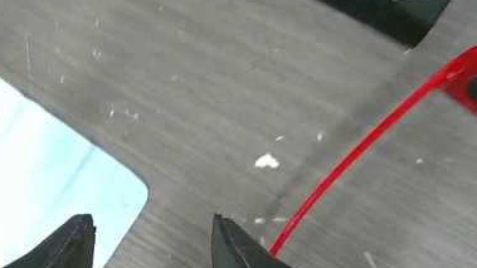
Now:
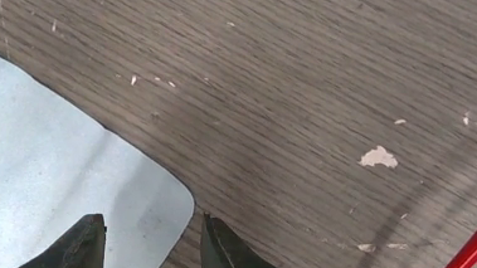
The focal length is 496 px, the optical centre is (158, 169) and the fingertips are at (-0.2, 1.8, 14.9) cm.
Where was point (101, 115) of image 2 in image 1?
[89, 134]
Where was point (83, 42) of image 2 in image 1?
[80, 88]
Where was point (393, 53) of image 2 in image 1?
[274, 96]
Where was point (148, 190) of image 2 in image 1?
[118, 184]
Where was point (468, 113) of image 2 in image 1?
[321, 133]
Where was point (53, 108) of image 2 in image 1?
[58, 130]
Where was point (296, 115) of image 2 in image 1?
[214, 134]
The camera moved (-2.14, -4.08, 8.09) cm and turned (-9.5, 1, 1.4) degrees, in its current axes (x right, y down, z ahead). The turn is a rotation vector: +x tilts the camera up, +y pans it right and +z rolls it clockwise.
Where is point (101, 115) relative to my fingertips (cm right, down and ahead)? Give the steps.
Same point in image 1: (89, 134)
Lens distortion: small
Corrected for the turn = (89, 134) rotated by (9.5, -1, -1.4) degrees = (76, 51)
Disparity in y = 51 - 115 = -64 px
Pixels from centre = 51 - 169 = -118 px
Depth = (focal length * move down - pixels from centre * move ahead) / disparity = (496 * (-4.08) - (-118) * 8.09) / (-64) = (-2023.68 - (-954.62)) / (-64) = -1069.06 / (-64) = 16.7 cm
Right of the camera = (x - centre x) * depth / focal length = (101 - 158) * 16.7 / 496 = -1.9 cm
Down from the camera = (y - centre y) * depth / focal length = (115 - 169) * 16.7 / 496 = -1.8 cm
From the fingertips = (right, down, depth) - fingertips = (-1.9, -1.8, 16.7) - (-0.2, 1.8, 14.9) = (-1.7, -3.6, 1.8) cm
Between the fingers? no
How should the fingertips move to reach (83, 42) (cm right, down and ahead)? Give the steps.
Same point in image 1: (80, 88)
Lens distortion: small
Corrected for the turn = (80, 88) rotated by (9.5, -1, -1.4) degrees = (65, 2)
Disparity in y = 2 - 42 = -40 px
Pixels from centre = 2 - 169 = -167 px
Depth = (focal length * move down - pixels from centre * move ahead) / disparity = (496 * (-4.08) - (-167) * 8.09) / (-40) = (-2023.68 - (-1351.03)) / (-40) = -672.65 / (-40) = 16.8 cm
Right of the camera = (x - centre x) * depth / focal length = (83 - 158) * 16.8 / 496 = -2.5 cm
Down from the camera = (y - centre y) * depth / focal length = (42 - 169) * 16.8 / 496 = -4.3 cm
From the fingertips = (right, down, depth) - fingertips = (-2.5, -4.3, 16.8) - (-0.2, 1.8, 14.9) = (-2.3, -6.1, 1.9) cm
Between the fingers? no
